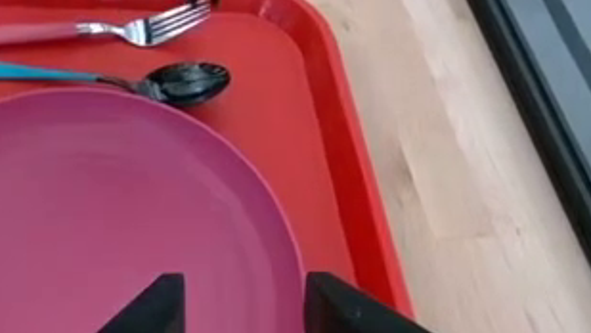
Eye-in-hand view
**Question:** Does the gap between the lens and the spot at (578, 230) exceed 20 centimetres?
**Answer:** yes

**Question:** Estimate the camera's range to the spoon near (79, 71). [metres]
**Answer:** roughly 0.418 metres

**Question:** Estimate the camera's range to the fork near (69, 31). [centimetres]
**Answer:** roughly 42.4 centimetres

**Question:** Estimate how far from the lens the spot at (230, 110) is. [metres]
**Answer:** roughly 0.439 metres

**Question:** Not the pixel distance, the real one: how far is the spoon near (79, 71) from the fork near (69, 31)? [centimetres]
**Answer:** roughly 3.2 centimetres

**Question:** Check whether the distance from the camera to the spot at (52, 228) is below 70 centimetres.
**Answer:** yes

